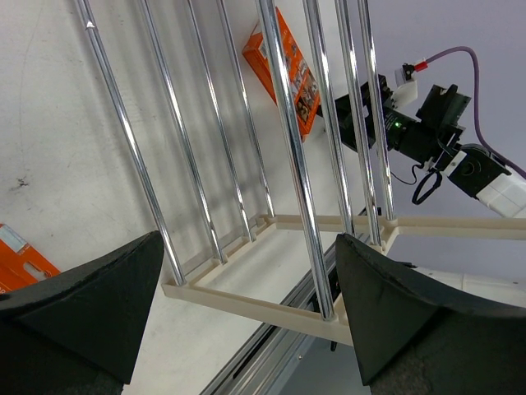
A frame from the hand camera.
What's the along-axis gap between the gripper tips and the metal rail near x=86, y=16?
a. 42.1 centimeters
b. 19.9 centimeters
b
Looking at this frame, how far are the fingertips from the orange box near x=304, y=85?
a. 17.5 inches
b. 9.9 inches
a
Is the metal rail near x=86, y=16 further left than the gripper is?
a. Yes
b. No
a
